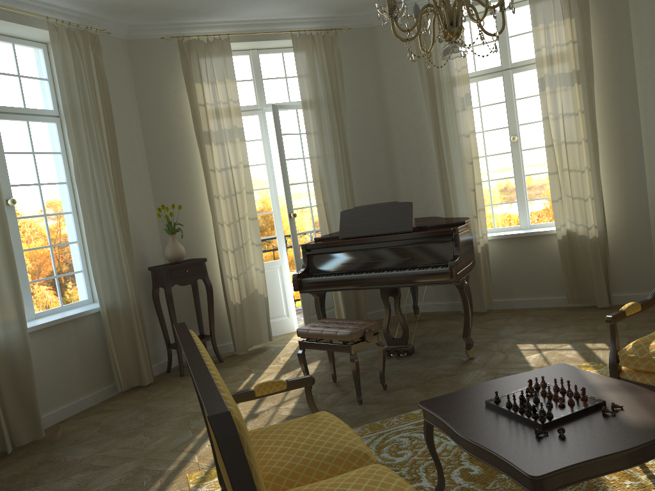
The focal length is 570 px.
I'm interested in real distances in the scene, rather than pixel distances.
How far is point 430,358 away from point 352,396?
100 cm

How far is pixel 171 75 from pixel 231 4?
101 centimetres

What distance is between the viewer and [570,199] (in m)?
5.95

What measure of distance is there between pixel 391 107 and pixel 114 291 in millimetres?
3773

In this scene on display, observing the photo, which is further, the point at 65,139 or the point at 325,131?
the point at 325,131

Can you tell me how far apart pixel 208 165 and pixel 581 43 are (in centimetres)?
403

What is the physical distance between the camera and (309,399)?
278 centimetres

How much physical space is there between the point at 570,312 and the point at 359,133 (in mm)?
3088

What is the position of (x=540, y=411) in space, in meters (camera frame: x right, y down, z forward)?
(0.88, 0.69, 2.36)

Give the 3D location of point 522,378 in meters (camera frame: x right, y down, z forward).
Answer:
(1.00, 0.68, 2.91)

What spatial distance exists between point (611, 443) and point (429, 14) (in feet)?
17.5

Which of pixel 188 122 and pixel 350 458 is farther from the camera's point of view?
pixel 188 122

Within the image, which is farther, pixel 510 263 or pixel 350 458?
pixel 510 263

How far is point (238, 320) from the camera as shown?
620 cm

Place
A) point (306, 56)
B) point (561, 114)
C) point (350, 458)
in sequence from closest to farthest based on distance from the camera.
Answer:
1. point (350, 458)
2. point (561, 114)
3. point (306, 56)

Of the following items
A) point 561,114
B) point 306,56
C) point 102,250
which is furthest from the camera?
point 306,56

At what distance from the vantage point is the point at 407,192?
687 centimetres

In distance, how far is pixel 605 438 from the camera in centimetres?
216

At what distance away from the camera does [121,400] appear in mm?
5175

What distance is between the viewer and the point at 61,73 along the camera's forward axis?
4971 millimetres

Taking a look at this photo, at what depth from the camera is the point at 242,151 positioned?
617 cm

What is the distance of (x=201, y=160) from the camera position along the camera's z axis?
6.02 metres

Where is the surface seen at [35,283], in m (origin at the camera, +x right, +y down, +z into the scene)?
(-2.63, 0.34, 5.11)
